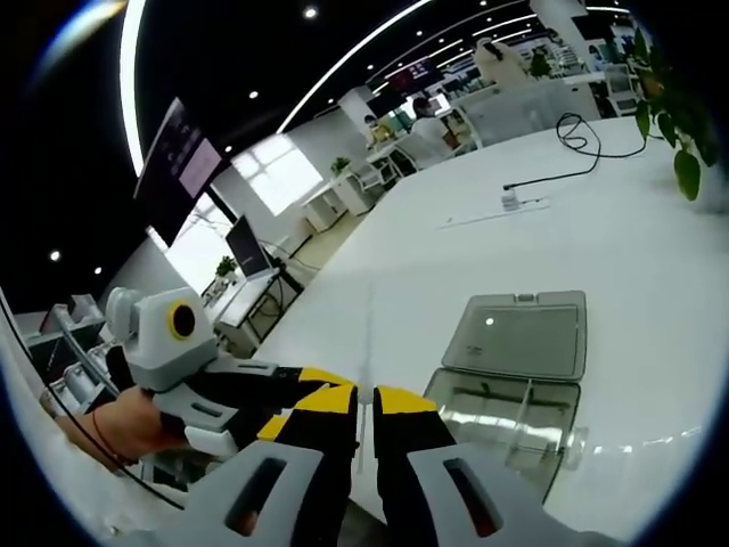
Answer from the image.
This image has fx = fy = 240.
Compare the open plastic box at 501,419 with the spot at 417,271: which one is closer to the camera?
the open plastic box at 501,419
The spot at 210,313 and the spot at 546,263: which is further from the camera?
the spot at 210,313
For this photo, is the spot at 261,161 or the spot at 472,311 closer to the camera?
the spot at 472,311
What's the z-distance of the spot at 418,250 from the camera?
57.0 centimeters
Let me know the depth of the spot at 439,362.
30.6 centimeters
